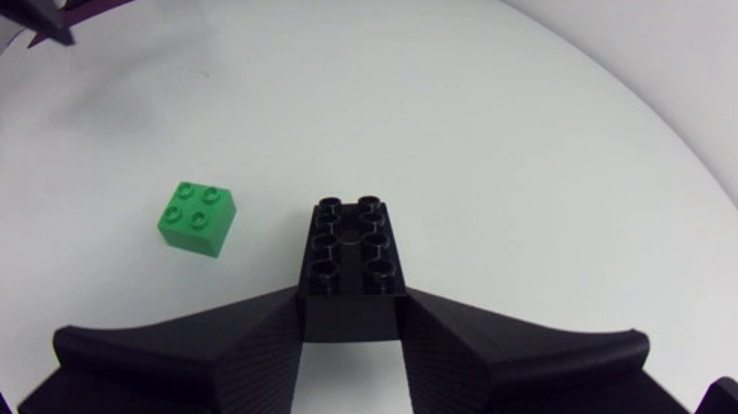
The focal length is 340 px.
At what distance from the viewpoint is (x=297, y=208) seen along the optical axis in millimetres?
190

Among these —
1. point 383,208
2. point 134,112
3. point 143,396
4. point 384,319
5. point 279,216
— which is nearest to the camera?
point 143,396

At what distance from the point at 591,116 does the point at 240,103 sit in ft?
1.141

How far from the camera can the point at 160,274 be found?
0.501ft

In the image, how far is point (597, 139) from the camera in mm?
281

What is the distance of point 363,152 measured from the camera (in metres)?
0.224

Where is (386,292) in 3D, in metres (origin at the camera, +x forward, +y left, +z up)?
(0.099, -0.005, -0.025)

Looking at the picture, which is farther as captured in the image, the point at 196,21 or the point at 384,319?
the point at 196,21

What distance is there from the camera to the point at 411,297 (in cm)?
9.4

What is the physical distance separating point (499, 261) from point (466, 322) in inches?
5.08

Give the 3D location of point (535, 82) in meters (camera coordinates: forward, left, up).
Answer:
(0.330, -0.185, 0.137)

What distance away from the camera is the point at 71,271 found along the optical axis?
0.141m

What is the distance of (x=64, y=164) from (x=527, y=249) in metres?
0.337

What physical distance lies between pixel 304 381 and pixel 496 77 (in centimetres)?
32.1

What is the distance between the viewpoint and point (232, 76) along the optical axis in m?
0.268

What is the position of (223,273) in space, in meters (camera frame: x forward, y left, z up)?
(0.160, 0.073, -0.034)

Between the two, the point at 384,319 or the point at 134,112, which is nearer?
the point at 384,319

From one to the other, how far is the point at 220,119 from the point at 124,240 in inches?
4.47

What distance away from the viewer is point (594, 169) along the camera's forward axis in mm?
250

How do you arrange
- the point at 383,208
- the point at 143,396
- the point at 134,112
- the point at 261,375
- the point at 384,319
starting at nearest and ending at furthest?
the point at 143,396 < the point at 261,375 < the point at 384,319 < the point at 383,208 < the point at 134,112

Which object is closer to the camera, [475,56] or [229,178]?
[229,178]

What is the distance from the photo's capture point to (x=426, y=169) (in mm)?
221

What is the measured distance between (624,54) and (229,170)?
57.1cm
